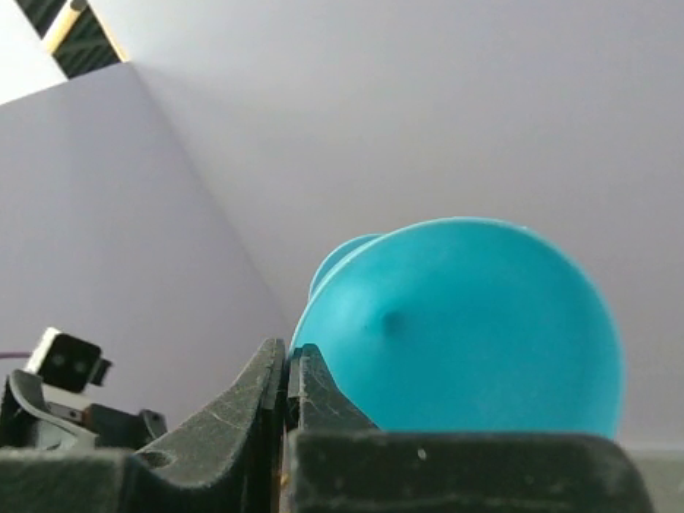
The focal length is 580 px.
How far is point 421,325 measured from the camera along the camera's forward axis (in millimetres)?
165

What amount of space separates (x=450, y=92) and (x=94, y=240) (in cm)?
60.6

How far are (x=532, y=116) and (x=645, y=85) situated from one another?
12.1 centimetres

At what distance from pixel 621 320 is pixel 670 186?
0.193 metres

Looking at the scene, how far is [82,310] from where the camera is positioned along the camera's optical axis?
89.5cm

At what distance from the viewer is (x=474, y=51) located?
0.692m

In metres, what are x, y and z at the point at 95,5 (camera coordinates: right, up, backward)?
(-0.444, 0.453, -1.029)

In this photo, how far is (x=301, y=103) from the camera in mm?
874

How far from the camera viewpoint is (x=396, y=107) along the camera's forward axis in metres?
0.787

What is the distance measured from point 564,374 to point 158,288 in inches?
36.24

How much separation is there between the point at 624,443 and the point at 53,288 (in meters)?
0.886

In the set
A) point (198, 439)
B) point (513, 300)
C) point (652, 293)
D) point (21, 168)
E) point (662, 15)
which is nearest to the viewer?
point (198, 439)

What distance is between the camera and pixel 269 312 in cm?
112.9

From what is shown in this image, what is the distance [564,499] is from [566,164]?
28.36 inches

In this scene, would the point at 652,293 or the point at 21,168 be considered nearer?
the point at 652,293

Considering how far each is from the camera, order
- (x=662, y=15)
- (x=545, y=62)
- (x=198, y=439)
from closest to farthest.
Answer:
(x=198, y=439), (x=662, y=15), (x=545, y=62)

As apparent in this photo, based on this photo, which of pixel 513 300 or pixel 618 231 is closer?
pixel 513 300

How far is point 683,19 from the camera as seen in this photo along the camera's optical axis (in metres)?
0.567

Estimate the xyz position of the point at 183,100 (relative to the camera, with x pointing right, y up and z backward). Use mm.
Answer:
(-282, 277, -1020)

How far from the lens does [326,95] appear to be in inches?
33.14

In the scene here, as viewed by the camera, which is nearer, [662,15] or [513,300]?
[513,300]

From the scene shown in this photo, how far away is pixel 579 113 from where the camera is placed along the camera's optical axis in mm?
659

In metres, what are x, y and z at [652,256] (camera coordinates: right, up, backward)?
(0.364, -0.001, -0.689)
